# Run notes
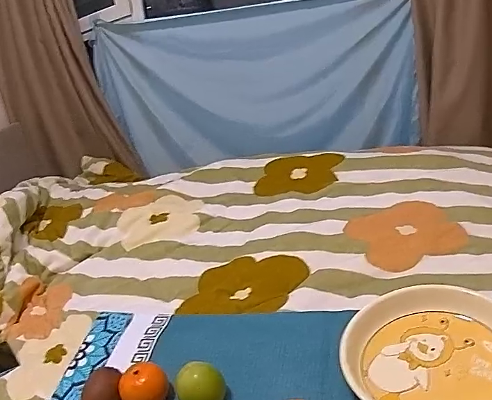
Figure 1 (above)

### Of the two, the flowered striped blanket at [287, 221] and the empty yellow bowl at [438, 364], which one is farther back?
flowered striped blanket

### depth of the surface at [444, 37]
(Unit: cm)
128.4

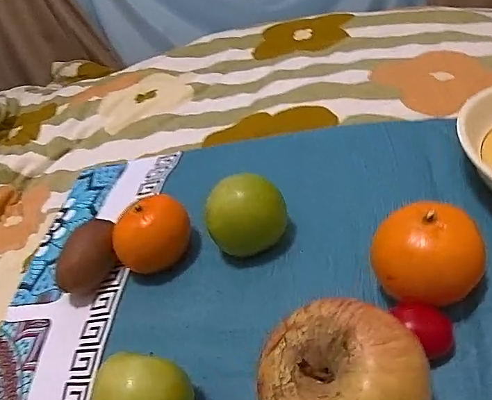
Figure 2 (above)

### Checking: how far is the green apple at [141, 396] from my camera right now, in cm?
17.4

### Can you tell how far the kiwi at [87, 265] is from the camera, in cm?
29.5

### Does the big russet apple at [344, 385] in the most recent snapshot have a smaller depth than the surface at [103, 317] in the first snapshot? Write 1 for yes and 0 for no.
1

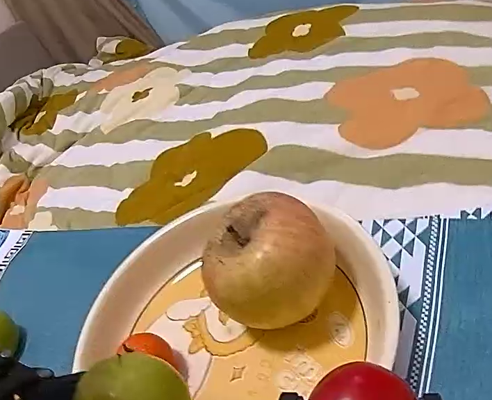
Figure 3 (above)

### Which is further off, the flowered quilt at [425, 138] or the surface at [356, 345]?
flowered quilt at [425, 138]

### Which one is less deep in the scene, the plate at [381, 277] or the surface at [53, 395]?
surface at [53, 395]

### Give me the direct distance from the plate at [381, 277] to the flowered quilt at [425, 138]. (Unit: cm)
47.1

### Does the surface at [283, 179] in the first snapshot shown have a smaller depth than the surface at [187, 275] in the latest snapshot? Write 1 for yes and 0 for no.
0

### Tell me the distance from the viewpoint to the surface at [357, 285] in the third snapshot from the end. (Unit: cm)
82.2

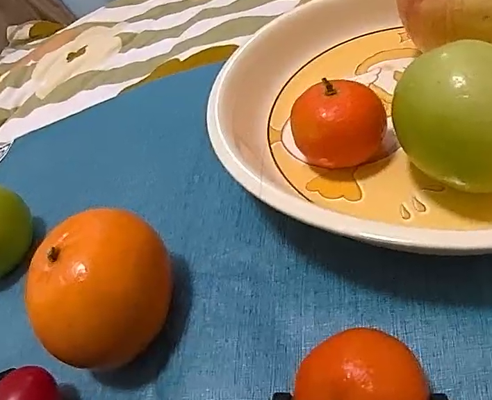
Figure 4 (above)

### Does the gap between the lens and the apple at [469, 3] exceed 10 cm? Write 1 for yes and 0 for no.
1

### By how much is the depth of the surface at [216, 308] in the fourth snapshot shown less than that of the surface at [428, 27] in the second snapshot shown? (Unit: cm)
83.1

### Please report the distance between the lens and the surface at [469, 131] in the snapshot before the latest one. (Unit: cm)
57.9

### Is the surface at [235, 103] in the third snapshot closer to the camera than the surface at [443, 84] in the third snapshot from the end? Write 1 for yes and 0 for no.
0

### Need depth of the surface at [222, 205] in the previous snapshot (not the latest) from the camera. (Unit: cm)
29.3

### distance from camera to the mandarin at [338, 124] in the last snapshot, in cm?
15.5

